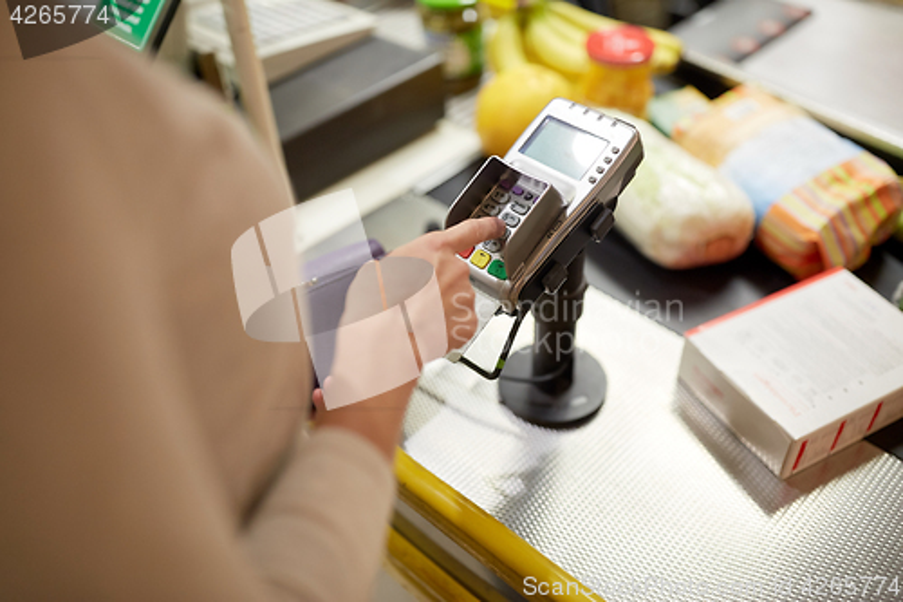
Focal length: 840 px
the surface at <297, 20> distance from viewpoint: 38 inches
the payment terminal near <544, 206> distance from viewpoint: 19 inches
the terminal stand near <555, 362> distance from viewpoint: 25 inches
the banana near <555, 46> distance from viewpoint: 38 inches
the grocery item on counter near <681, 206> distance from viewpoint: 27 inches
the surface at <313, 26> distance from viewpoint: 37 inches
